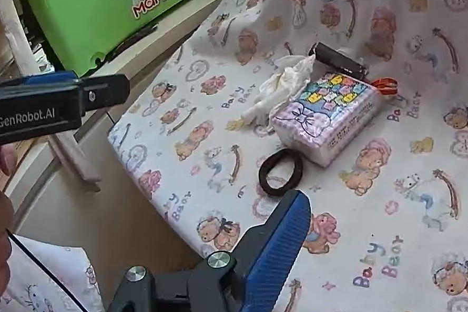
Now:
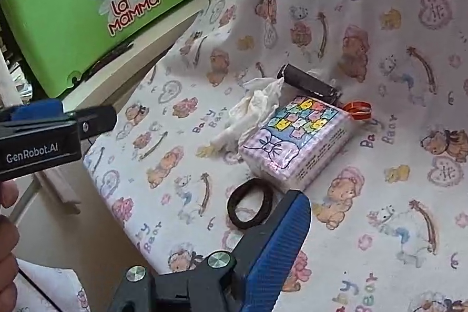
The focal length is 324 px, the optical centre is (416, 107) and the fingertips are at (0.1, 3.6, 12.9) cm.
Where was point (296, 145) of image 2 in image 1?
[327, 116]
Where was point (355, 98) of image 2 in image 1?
[382, 75]
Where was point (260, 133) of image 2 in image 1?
[292, 105]
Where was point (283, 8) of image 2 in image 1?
out of view
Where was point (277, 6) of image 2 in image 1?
out of view
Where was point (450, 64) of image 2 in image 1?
out of view
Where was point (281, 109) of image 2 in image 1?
[312, 84]
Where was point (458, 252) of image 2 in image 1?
out of view
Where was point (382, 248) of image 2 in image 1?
[407, 212]
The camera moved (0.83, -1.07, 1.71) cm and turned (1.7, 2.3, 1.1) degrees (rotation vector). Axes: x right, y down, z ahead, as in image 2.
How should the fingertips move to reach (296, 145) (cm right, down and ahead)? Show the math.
Same point in image 1: (327, 116)
Lens distortion: too large to triangulate
Depth ≈ 20.3 cm
Right of the camera ≈ -8.0 cm
Down from the camera ≈ 2.5 cm
From the fingertips = (right, down, depth) - fingertips = (-8.0, 2.5, 20.3) - (0.1, 3.6, 12.9) = (-8.1, -1.1, 7.4) cm
Would the fingertips close on that exact spot? no
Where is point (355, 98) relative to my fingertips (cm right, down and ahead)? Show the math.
Same point in image 1: (382, 75)
Lens distortion: too large to triangulate
Depth ≈ 26.6 cm
Right of the camera = (x - centre x) * depth / focal length = (355 - 416) * 26.6 / 324 = -5.0 cm
Down from the camera = (y - centre y) * depth / focal length = (98 - 107) * 26.6 / 324 = -0.7 cm
From the fingertips = (right, down, depth) - fingertips = (-5.0, -0.7, 26.6) - (0.1, 3.6, 12.9) = (-5.1, -4.3, 13.7) cm
Would the fingertips close on that exact spot? no
